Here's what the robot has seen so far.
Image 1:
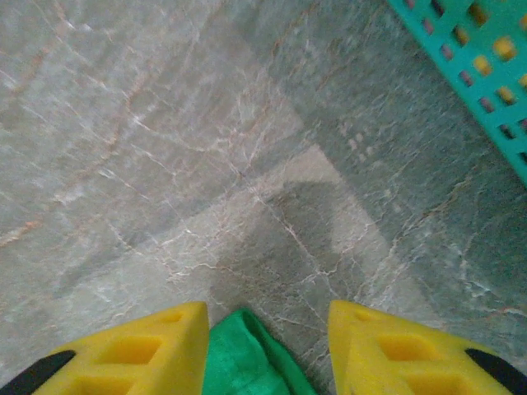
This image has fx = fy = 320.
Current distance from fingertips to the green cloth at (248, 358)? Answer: Approximately 0.043 m.
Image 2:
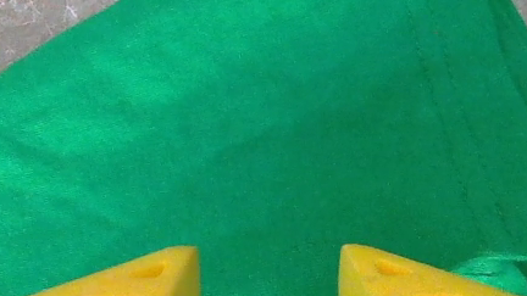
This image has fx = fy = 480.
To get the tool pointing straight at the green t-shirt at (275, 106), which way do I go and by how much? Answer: 0.002 m right, then 0.008 m up.
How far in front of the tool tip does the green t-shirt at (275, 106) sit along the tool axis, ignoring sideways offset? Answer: Approximately 0.053 m.
